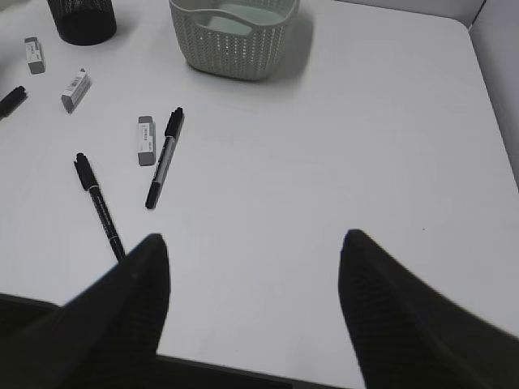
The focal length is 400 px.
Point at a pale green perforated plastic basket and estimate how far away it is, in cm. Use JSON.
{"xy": [231, 38], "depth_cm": 45.7}
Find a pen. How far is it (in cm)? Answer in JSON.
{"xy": [177, 117], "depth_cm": 45.6}
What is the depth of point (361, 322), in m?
0.103
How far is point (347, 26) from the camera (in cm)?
61.4
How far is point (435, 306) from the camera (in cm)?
7.9
